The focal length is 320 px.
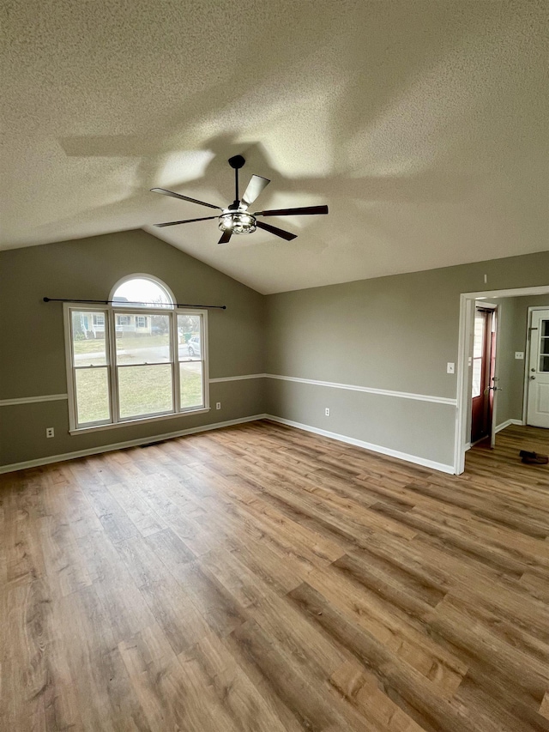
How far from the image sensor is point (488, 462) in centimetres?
422

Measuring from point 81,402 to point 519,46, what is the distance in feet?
17.1

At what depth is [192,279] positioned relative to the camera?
5.35 metres

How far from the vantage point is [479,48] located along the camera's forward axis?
1.41 meters

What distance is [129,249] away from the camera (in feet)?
15.4

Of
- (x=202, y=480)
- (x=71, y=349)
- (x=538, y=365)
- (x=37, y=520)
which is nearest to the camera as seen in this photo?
(x=37, y=520)

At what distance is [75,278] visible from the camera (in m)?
4.31

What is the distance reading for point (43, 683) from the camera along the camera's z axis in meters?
1.53

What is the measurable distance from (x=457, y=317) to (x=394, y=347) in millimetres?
845

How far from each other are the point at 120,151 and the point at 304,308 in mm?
3766

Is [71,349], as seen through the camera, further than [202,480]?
Yes

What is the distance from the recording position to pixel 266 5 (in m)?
1.16

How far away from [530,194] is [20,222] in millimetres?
4235

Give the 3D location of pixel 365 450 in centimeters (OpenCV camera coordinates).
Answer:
(130, 121, 461)

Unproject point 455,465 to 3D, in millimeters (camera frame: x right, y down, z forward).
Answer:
(2119, 1168, 3793)

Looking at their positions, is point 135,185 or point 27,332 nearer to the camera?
point 135,185

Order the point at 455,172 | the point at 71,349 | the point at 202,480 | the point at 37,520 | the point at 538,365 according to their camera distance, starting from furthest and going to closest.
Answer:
the point at 538,365 > the point at 71,349 > the point at 202,480 > the point at 37,520 > the point at 455,172

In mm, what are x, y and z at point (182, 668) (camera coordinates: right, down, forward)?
(-455, 1494, 1595)

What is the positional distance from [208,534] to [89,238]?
407cm

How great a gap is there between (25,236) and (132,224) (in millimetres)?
1133

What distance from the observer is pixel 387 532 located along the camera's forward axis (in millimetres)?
2701

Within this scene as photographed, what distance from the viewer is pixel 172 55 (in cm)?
132

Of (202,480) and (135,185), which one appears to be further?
(202,480)
